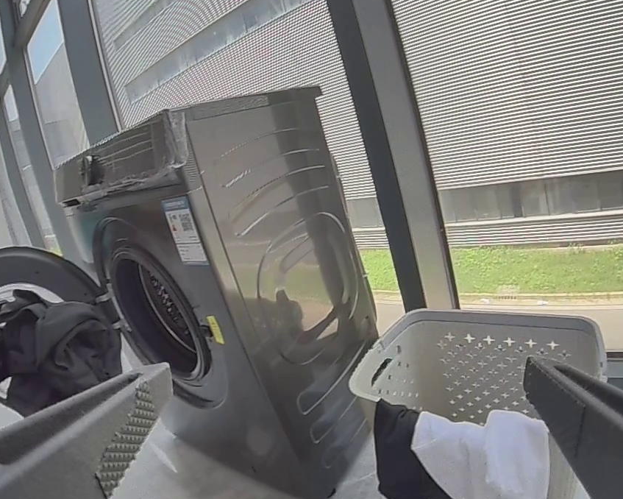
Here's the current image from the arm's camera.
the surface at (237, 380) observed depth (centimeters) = 68.6
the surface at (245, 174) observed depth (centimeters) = 62.9
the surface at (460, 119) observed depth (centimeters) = 82.9
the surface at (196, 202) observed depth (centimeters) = 55.4
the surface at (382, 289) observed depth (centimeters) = 104.6
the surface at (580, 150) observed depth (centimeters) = 69.8
